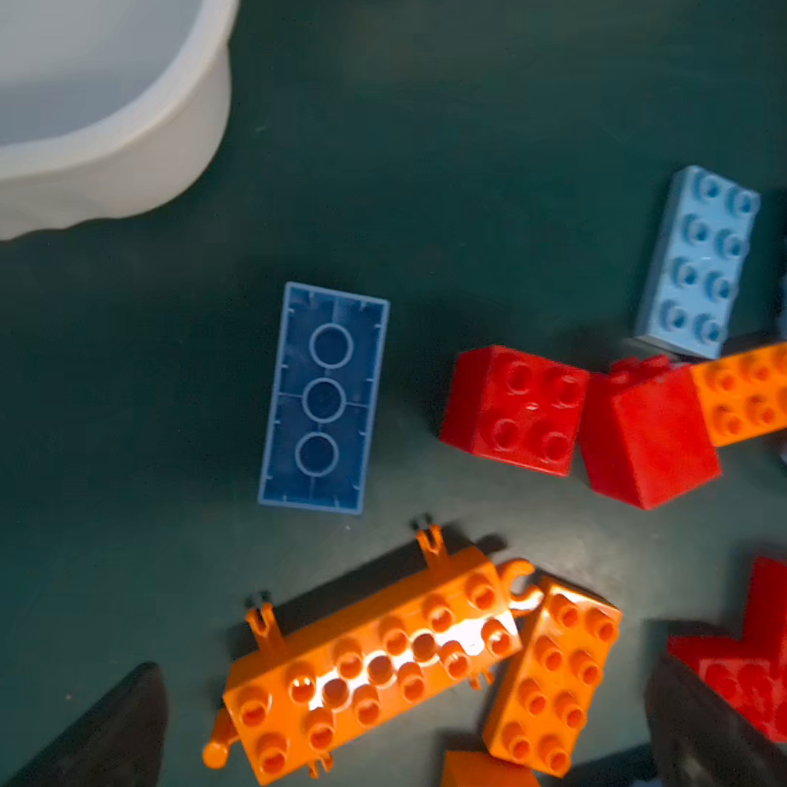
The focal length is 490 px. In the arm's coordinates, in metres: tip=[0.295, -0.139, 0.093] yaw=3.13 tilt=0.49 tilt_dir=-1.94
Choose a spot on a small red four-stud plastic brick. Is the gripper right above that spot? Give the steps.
Small red four-stud plastic brick: at (512, 419)
Where the gripper would land: (361, 527)
Gap right in the image ~ 0.041 m
Gap up in the image ~ 0.039 m
Image right, in the arm's axes = (cos(yaw), sin(yaw)) = (cos(3.13), sin(3.13)) = (-1.000, 0.012)
Image up, in the arm's axes = (-sin(yaw), cos(yaw)) = (-0.012, -1.000)
Move = gap right * image right + gap up * image up = 0.041 * (-1.000, 0.012) + 0.039 * (-0.012, -1.000) = (-0.041, -0.039) m
Goal = tip + move = (0.295, -0.139) + (-0.041, -0.039) = (0.254, -0.178) m
Distance to move = sqrt((-0.041)**2 + (-0.039)**2) = 0.057 m
Lined up (within 0.02 m)? 0.057 >= 0.02, so no
